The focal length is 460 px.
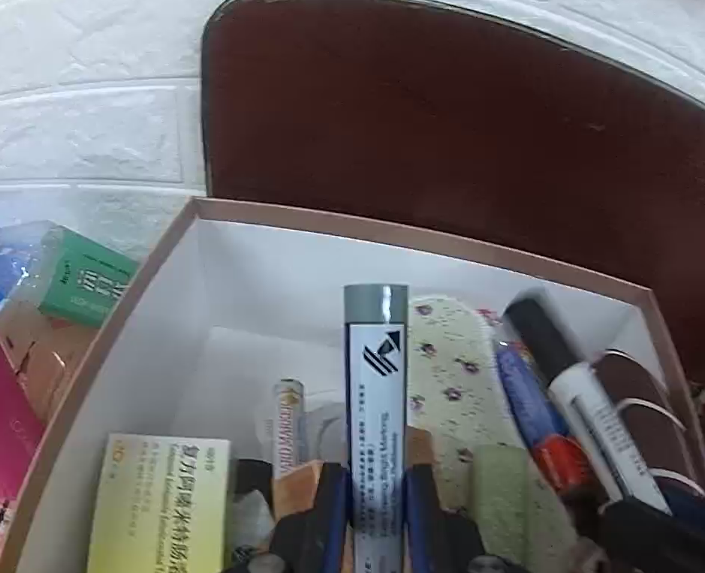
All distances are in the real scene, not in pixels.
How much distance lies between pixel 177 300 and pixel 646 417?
10.47 inches

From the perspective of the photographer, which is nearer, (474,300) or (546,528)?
(546,528)

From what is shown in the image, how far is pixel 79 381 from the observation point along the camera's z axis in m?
0.181

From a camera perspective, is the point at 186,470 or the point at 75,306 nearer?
the point at 186,470

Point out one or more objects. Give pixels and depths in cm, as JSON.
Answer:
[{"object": "grey marker", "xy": [375, 427], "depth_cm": 10.6}, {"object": "open cardboard box", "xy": [106, 351], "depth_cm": 20.3}, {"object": "green carton", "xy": [85, 275], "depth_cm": 27.9}, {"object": "dark headboard", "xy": [527, 127], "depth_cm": 22.0}]

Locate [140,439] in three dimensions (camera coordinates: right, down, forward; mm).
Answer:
(-106, 71, 200)

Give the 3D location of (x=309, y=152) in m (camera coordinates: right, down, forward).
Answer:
(-0.022, -0.069, 0.227)

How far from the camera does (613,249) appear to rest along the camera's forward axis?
27.1 centimetres

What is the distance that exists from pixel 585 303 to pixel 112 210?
311 millimetres

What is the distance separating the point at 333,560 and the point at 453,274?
8.41 inches

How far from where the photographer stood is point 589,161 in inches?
9.11

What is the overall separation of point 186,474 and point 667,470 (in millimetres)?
222

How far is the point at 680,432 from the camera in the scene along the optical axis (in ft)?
0.588

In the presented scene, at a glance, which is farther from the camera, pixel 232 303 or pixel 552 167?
pixel 232 303

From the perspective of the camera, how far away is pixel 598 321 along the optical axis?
27.0 centimetres

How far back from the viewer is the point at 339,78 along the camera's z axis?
202mm

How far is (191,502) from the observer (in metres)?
0.180

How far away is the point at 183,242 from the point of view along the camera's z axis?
261mm
